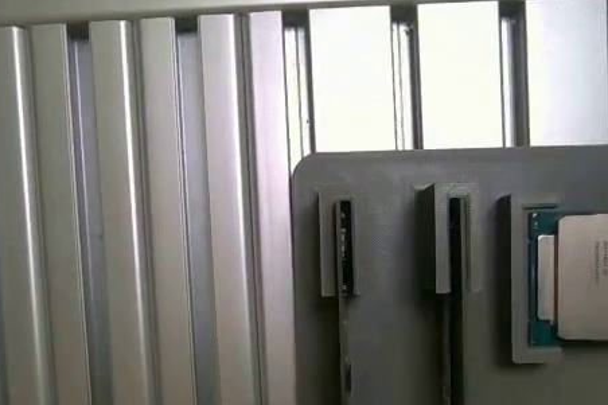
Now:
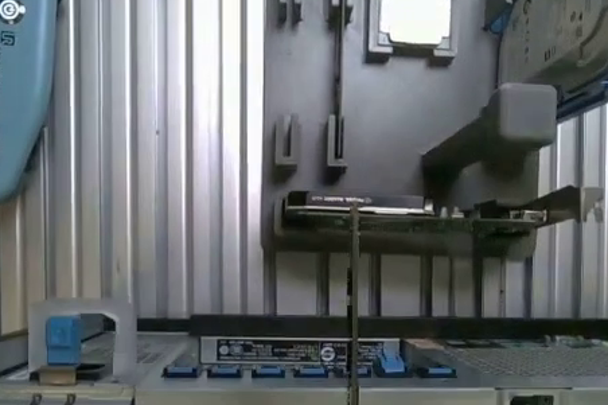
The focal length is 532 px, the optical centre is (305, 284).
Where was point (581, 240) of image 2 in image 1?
out of view
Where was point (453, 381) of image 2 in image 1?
out of view
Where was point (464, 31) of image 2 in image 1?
out of view
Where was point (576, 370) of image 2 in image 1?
out of view
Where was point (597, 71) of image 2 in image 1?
out of view
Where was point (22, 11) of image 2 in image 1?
out of view
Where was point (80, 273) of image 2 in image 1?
out of view
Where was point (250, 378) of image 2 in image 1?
out of view
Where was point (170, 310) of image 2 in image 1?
out of view
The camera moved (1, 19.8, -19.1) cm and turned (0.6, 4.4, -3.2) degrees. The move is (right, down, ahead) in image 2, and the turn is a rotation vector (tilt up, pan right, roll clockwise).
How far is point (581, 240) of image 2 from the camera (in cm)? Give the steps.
In image 1: out of view, so can't triangulate
Depth by eye ≈ 41.2 cm
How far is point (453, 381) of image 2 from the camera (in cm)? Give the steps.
In image 1: out of view, so can't triangulate
Depth by eye ≈ 24.5 cm
